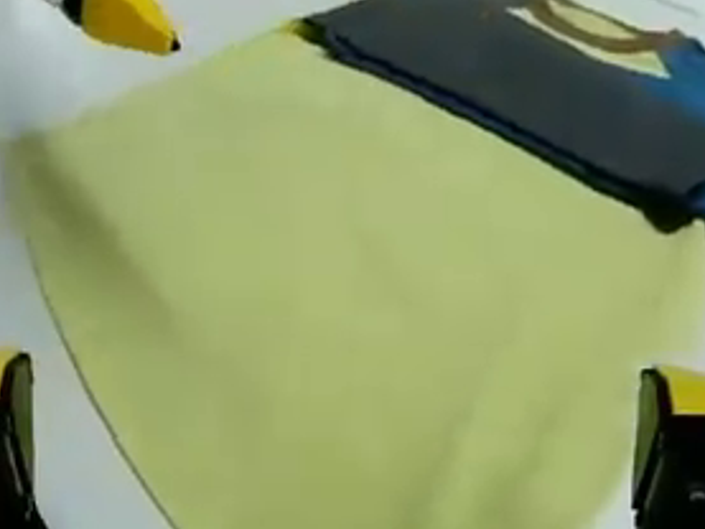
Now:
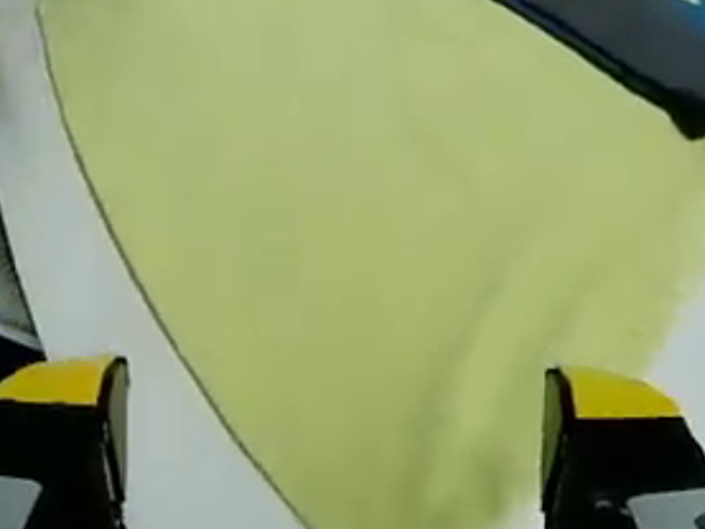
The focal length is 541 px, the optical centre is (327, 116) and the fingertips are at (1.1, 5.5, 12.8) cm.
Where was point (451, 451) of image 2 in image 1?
out of view
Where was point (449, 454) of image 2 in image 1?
out of view
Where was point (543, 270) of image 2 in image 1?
[514, 400]
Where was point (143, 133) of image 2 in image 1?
[112, 294]
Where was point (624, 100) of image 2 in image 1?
[592, 202]
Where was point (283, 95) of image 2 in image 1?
[243, 243]
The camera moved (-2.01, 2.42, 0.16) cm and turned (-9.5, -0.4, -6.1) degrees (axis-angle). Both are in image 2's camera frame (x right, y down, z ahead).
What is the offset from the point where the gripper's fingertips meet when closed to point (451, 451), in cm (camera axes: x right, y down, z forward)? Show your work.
Same point in image 1: out of view, so can't triangulate
Depth by eye ≈ 13.4 cm
Right of the camera ≈ 3.7 cm
Down from the camera ≈ 9.9 cm
Offset = (right, down, depth) - fingertips = (3.7, 9.9, 13.4) - (1.1, 5.5, 12.8) = (2.6, 4.4, 0.6) cm
If I closed now, would that point be between the fingertips? no
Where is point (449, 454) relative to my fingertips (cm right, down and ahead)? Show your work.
Same point in image 1: out of view, so can't triangulate
Depth by eye ≈ 13.4 cm
Right of the camera ≈ 3.6 cm
Down from the camera ≈ 10.0 cm
Offset = (right, down, depth) - fingertips = (3.6, 10.0, 13.4) - (1.1, 5.5, 12.8) = (2.5, 4.5, 0.6) cm
If I closed now, would that point be between the fingertips? no
